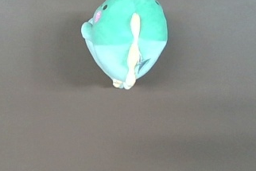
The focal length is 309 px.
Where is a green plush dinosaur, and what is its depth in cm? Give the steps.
Location: (126, 37)
Edge pixels: (99, 7), (155, 63)
Size in the image = sqrt((155 - 99)**2 + (63 - 7)**2) = 79 px
Actual size ~ 10.6 cm
Distance = focal length * actual size / size in the image = 309 * 10.6 / 79 = 41.5 cm
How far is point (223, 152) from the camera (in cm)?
60.5
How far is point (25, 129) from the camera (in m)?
0.602
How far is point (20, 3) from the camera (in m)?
0.556
